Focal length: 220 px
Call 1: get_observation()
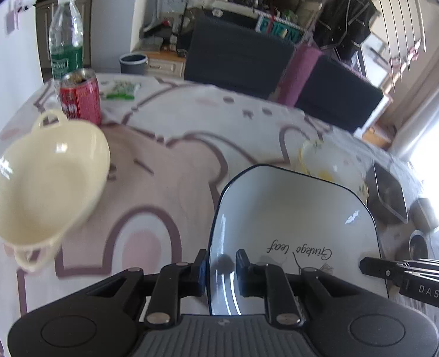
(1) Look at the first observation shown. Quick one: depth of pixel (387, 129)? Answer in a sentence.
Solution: Pixel (387, 129) sits 239.5 cm from the camera.
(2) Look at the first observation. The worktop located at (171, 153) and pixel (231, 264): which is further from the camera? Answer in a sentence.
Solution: Between the worktop located at (171, 153) and pixel (231, 264), the object deeper in the scene is the worktop located at (171, 153).
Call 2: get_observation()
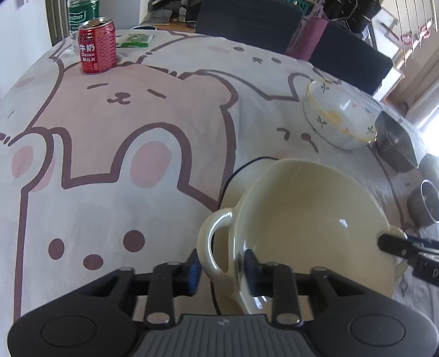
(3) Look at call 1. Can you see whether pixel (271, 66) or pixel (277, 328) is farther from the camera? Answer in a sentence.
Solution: From the camera's viewpoint, the farther of pixel (271, 66) and pixel (277, 328) is pixel (271, 66).
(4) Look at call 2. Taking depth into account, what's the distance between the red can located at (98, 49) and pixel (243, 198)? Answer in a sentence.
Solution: The distance from the red can located at (98, 49) to pixel (243, 198) is 33.5 cm.
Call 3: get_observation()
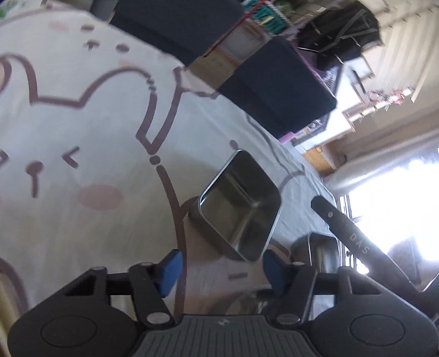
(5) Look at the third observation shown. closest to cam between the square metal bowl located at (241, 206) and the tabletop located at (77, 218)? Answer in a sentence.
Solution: Depth-wise, of the square metal bowl located at (241, 206) and the tabletop located at (77, 218), the nearer is the tabletop.
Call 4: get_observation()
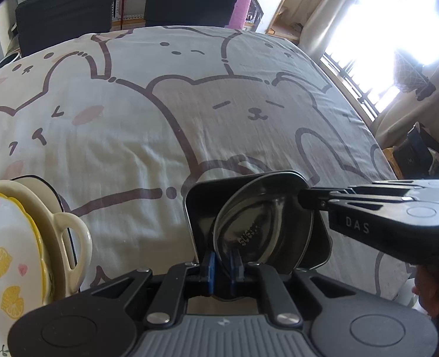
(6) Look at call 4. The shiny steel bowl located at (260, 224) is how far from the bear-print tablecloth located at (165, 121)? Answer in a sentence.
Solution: Measured in 3D, the distance from the bear-print tablecloth located at (165, 121) to the shiny steel bowl located at (260, 224) is 19.0 cm.
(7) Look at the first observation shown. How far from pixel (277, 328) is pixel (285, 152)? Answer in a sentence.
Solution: The estimated distance from pixel (277, 328) to pixel (285, 152) is 37.6 cm.
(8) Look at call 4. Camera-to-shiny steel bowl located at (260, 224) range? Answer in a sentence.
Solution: The depth of the shiny steel bowl located at (260, 224) is 18.6 cm.
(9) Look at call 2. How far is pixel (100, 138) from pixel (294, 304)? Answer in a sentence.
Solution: The Euclidean distance from pixel (100, 138) to pixel (294, 304) measures 26.5 cm.
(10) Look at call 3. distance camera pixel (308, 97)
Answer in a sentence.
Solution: The distance between the lens and pixel (308, 97) is 80.5 cm.
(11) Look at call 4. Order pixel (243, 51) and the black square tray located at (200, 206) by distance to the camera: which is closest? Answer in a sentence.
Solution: Comparing how far pixel (243, 51) and the black square tray located at (200, 206) are from the camera, the nearer is the black square tray located at (200, 206).
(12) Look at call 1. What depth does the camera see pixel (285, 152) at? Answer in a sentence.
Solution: The camera depth at pixel (285, 152) is 40.0 cm.
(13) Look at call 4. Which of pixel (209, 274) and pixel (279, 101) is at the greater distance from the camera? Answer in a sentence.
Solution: Of pixel (209, 274) and pixel (279, 101), the one with the larger depth is pixel (279, 101).
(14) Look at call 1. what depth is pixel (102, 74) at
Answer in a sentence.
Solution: The z-distance from the camera to pixel (102, 74) is 43.3 cm.
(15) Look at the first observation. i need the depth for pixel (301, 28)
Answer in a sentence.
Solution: The distance from the camera to pixel (301, 28) is 147.6 cm.
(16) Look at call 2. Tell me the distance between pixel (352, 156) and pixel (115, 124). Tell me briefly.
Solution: Straight-line distance, pixel (352, 156) to pixel (115, 124): 36.7 cm.
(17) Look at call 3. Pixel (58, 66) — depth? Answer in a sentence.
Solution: Pixel (58, 66) is at a depth of 21.5 cm.
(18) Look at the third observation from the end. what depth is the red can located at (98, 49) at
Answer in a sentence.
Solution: The camera is separated from the red can located at (98, 49) by 27.4 cm.
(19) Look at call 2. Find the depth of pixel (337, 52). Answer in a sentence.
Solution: From where the picture was taken, pixel (337, 52) is about 79.5 cm away.
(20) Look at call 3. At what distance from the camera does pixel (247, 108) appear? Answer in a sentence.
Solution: The range from the camera to pixel (247, 108) is 94.2 cm.
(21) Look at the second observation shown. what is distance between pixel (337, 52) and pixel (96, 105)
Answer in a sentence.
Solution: The Euclidean distance from pixel (337, 52) to pixel (96, 105) measures 101.8 cm.
